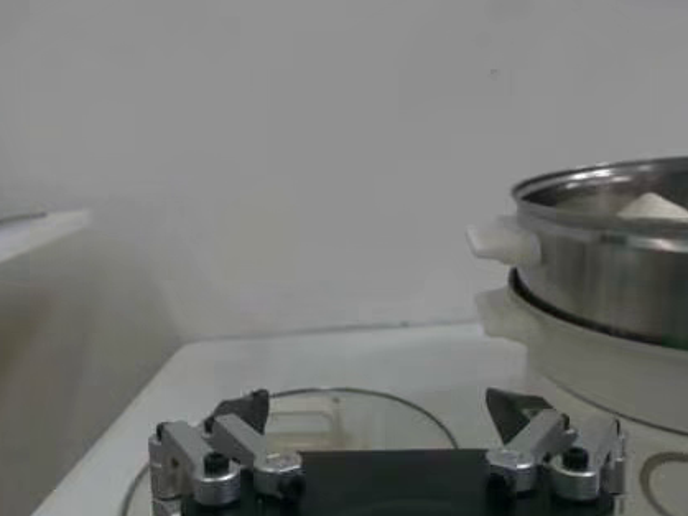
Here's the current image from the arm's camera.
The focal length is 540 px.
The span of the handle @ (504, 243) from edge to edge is 5.1 centimeters.
